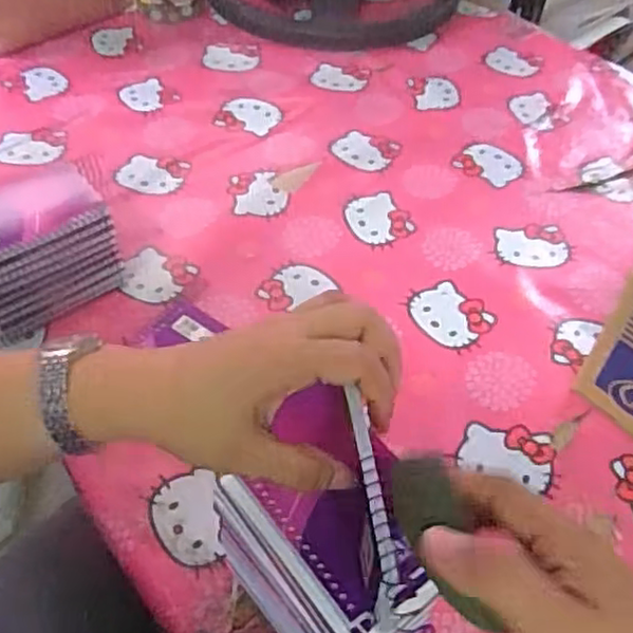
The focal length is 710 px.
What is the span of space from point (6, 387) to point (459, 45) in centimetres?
88.7

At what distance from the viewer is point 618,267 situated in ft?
2.463

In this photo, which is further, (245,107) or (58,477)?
(245,107)

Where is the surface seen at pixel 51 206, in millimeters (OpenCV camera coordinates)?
(-242, -100, 642)

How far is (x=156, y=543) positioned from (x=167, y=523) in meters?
0.017

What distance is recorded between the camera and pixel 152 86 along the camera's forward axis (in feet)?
3.117

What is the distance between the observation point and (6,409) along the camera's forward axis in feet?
1.180

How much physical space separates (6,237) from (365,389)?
425mm

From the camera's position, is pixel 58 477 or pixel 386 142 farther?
pixel 386 142

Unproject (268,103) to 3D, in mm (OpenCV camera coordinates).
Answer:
(-64, -280, 934)

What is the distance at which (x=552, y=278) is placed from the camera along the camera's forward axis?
74.8cm

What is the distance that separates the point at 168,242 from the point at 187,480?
28.9cm

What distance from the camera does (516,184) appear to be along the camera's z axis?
85.1 centimetres

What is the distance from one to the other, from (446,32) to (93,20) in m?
0.517

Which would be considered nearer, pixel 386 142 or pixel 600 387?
pixel 600 387

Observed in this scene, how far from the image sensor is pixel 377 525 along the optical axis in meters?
0.299

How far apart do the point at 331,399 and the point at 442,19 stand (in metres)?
0.813

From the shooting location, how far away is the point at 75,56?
997mm

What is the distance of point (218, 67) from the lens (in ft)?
3.244

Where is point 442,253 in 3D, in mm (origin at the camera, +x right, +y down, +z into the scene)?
(135, -68, 766)

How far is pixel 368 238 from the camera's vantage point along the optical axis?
78.1 cm
